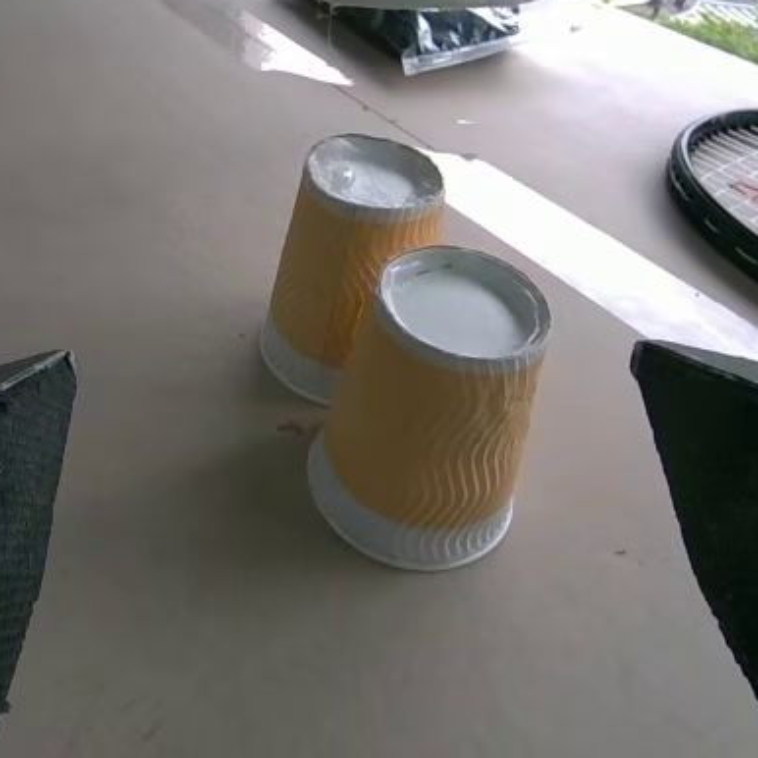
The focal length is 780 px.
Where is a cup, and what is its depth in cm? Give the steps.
Position in the image: (417, 452)
Edges: (394, 566), (459, 248)
Span in pixels = sqrt((459 - 394)**2 + (566 - 248)**2) = 325 px
Physical span ~ 10.1 cm
Distance = focal length * physical span / span in pixels = 780 * 10.1 / 325 = 24.2 cm
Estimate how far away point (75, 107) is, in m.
0.456
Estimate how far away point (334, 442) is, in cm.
25.2
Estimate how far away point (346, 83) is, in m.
0.524
